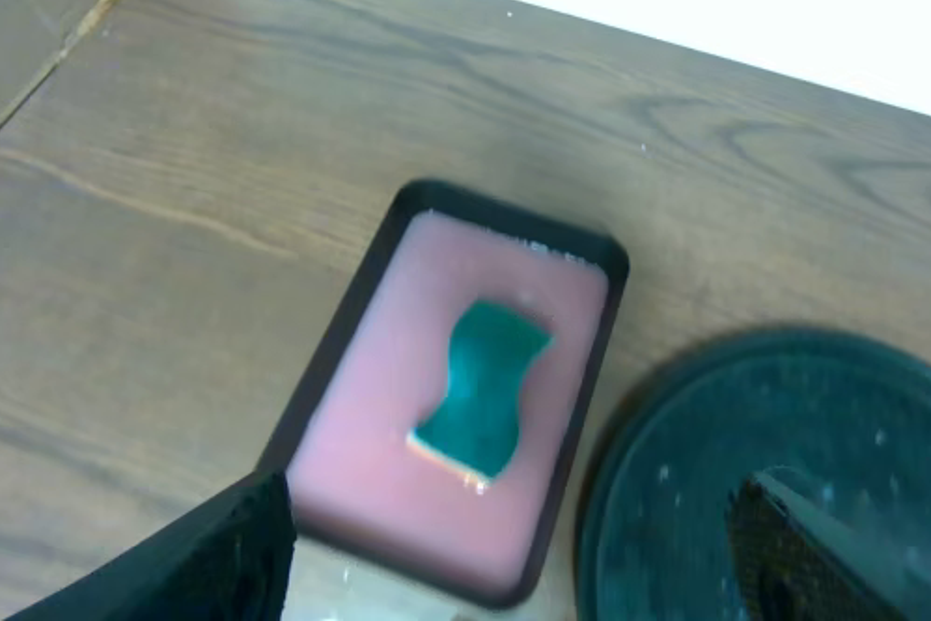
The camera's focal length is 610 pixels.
I need to line up with the sponge. How far sideways? Use a full sentence. For the fingers to line up with the sponge, the hand should shift 30 mm left.
What is the forward (approach-axis) distance from the jaw tips to the sponge? Use a full sentence. Ignoring sideways offset, the sponge is ahead of the fingertips along the tool axis by 245 mm.
